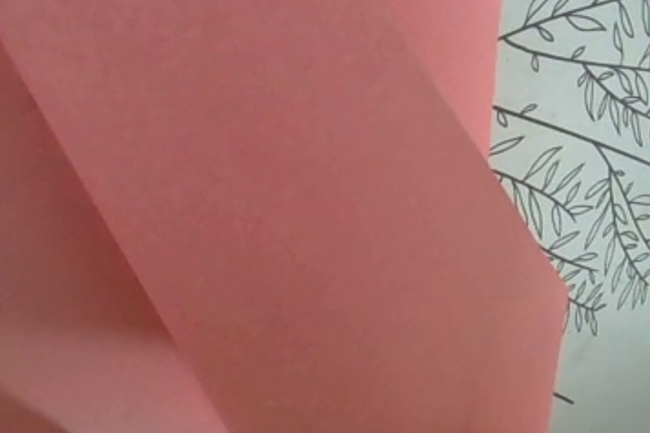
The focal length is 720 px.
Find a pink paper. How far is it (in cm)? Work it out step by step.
Location: (323, 241)
Edge pixels: (113, 233), (413, 57)
Span in pixels = √((413 − 113)² + (233 − 57)²) = 348 px
True span ≈ 3.9 cm
Distance from the camera = focal length × true span / span in pixels = 720 × 3.9 / 348 = 8.1 cm
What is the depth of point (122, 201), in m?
0.078
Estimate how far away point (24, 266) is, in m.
0.080
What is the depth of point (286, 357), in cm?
8.8
